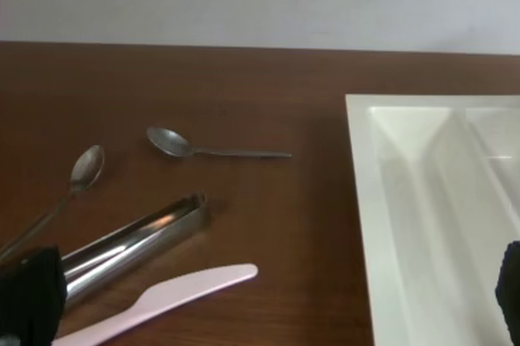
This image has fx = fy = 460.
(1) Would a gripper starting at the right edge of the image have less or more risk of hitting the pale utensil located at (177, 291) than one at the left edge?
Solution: less
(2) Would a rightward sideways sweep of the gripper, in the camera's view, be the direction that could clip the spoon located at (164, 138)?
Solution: no
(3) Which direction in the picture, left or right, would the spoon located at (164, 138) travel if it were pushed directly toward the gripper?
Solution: right
